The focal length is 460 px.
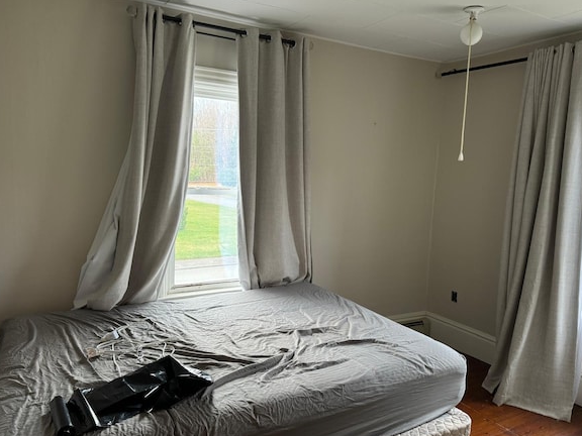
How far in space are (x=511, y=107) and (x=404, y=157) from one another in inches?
34.2

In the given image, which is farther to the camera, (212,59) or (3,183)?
(212,59)

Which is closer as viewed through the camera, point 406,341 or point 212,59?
point 406,341

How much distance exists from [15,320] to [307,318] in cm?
151

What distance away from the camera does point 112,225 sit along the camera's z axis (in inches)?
104

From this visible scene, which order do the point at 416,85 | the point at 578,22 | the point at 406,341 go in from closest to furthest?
the point at 406,341 → the point at 578,22 → the point at 416,85

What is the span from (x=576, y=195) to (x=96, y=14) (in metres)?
2.97

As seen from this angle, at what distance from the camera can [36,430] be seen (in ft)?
4.85

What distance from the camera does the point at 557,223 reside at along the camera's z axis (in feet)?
9.28

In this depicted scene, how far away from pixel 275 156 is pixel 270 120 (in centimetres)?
24

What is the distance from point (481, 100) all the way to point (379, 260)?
4.85 feet

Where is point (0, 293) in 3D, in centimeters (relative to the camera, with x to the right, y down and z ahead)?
(-157, 41, 252)

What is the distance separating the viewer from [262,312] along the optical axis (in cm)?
270

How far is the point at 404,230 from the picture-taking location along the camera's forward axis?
390cm

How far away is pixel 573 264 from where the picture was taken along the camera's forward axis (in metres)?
2.80

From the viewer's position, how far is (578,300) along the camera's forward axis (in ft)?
9.14

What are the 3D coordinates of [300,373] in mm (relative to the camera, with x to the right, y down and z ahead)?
(41, 660, 1959)

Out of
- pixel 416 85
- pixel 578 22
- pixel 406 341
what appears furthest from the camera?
pixel 416 85

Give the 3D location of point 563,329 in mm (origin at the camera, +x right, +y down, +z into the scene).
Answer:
(1668, 684, 2824)

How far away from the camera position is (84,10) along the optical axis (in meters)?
2.57

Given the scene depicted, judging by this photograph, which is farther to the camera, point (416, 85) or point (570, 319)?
point (416, 85)

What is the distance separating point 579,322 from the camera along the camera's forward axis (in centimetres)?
281

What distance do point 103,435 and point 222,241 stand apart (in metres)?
1.82
